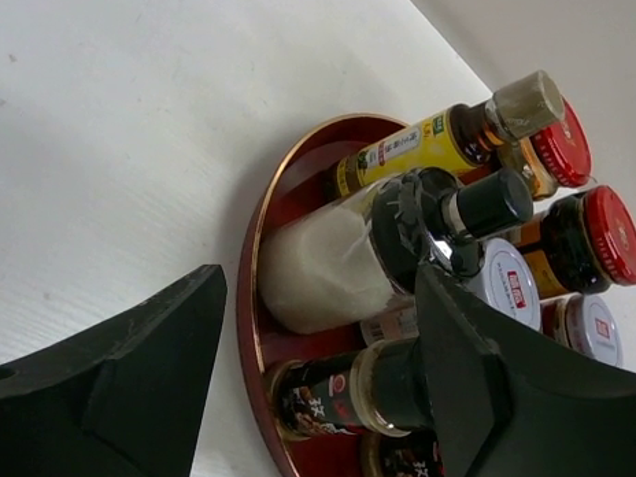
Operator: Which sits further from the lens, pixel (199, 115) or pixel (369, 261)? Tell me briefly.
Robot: Pixel (199, 115) sits farther back.
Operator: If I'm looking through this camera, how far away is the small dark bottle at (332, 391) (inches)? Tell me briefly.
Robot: The small dark bottle at (332, 391) sits about 9.4 inches away.
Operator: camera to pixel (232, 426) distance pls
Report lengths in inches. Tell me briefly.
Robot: 10.4 inches.
